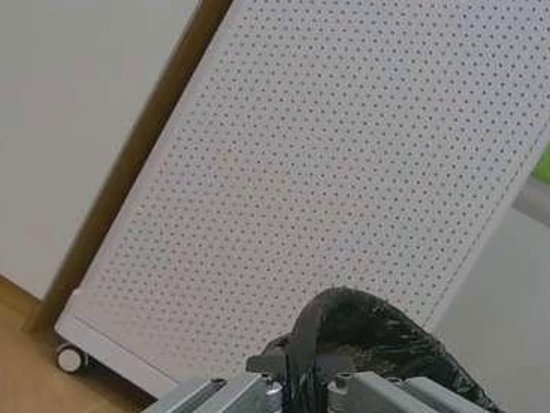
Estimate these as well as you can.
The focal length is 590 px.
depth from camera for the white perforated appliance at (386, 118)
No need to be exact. Somewhere near 37 inches.
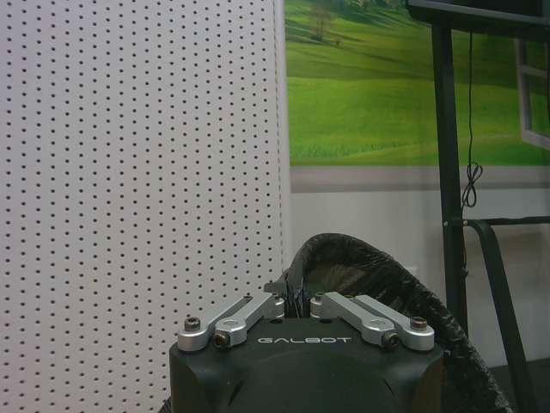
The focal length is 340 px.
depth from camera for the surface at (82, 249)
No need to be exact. Somewhere near 18 inches.
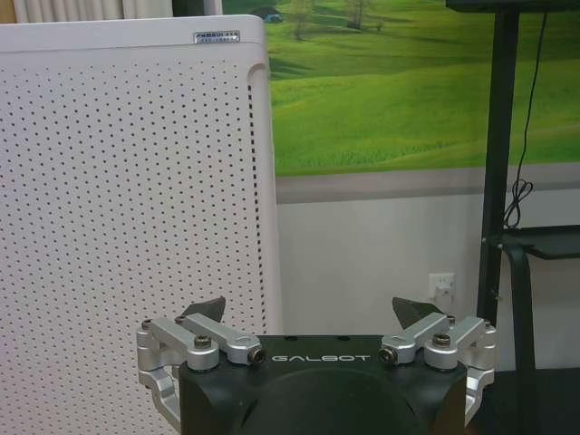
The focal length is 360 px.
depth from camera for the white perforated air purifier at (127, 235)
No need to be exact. Somewhere near 24 inches.
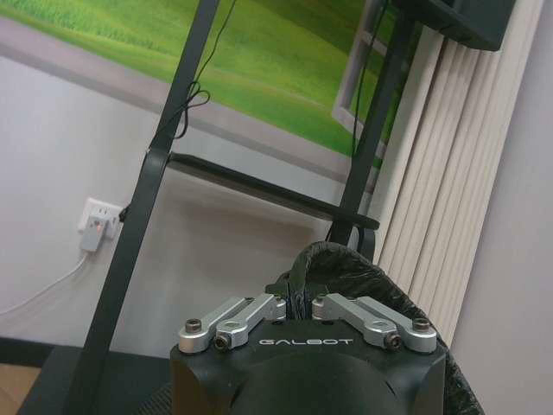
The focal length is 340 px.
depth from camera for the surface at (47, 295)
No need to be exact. Somewhere near 33 inches.
